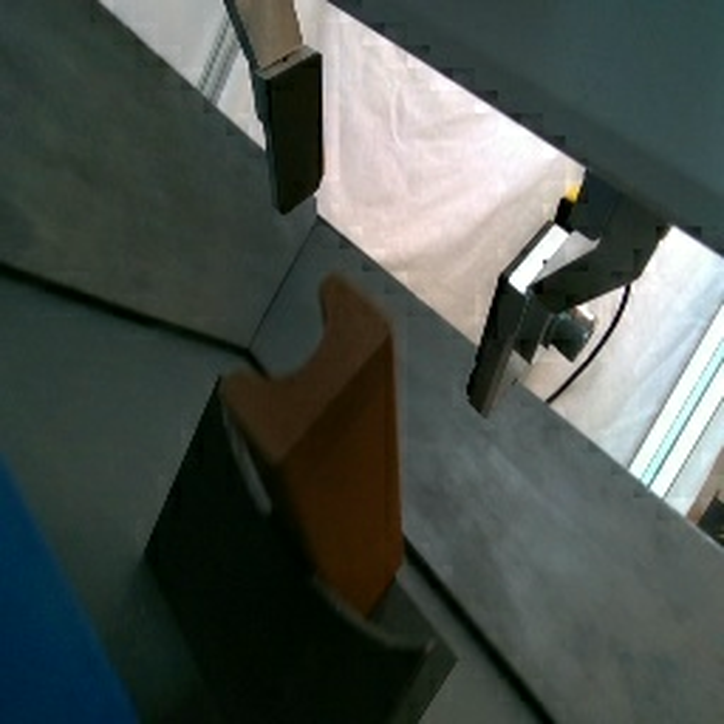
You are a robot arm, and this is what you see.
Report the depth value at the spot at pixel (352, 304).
The spot at pixel (352, 304) sits about 138mm away.

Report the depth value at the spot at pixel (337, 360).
The spot at pixel (337, 360) sits about 128mm away.

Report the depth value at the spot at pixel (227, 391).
The spot at pixel (227, 391) sits about 127mm away.

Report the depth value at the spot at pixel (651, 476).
The spot at pixel (651, 476) sits about 467mm away.

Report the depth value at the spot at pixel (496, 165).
The spot at pixel (496, 165) sits about 617mm away.

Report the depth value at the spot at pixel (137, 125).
The spot at pixel (137, 125) sits about 404mm away.

